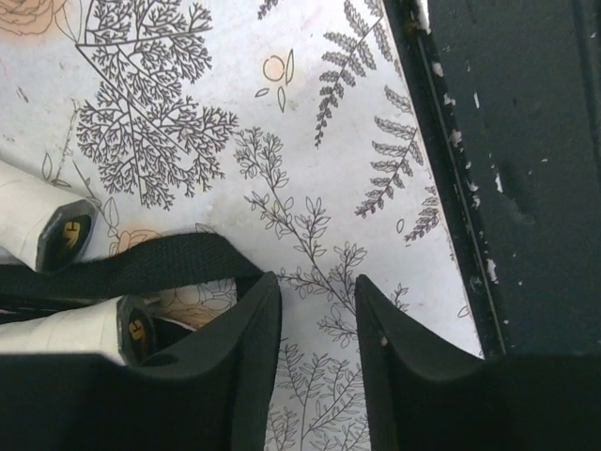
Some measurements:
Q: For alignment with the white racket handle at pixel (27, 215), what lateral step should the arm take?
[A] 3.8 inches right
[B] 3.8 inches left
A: B
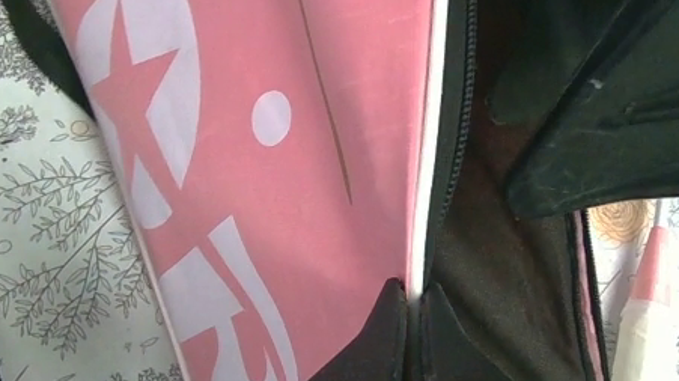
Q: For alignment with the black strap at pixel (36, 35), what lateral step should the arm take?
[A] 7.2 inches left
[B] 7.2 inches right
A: A
